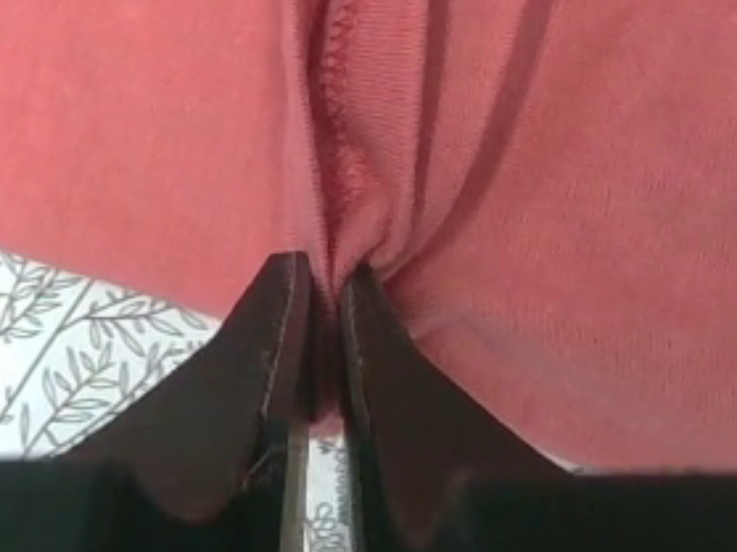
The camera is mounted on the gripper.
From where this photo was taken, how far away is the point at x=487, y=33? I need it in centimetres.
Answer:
Maybe 16.3 centimetres.
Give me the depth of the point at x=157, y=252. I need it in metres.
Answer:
0.193 metres.
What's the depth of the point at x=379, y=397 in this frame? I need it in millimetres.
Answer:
Depth: 95 millimetres.
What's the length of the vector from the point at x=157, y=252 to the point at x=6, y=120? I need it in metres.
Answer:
Estimated: 0.040 metres.
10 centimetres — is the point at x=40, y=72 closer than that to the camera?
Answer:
Nope.
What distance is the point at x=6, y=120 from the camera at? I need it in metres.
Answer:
About 0.196 metres.
